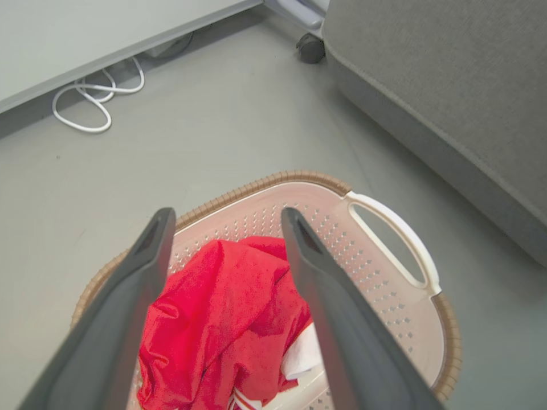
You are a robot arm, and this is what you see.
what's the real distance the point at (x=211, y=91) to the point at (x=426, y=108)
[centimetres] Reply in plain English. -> The distance separating the point at (x=211, y=91) and the point at (x=426, y=108) is roughly 38 centimetres.
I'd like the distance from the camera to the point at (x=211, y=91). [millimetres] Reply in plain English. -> In this image, the depth of the point at (x=211, y=91) is roughly 556 millimetres.
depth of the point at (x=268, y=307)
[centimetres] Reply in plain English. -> From the viewpoint of this photo, the point at (x=268, y=307) is 29 centimetres away.
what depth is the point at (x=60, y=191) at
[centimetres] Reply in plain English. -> The z-distance from the camera to the point at (x=60, y=191) is 42 centimetres.
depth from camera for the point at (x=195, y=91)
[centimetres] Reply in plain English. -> Seen from the camera, the point at (x=195, y=91) lies at a depth of 55 centimetres.
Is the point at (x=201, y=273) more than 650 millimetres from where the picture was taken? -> No.
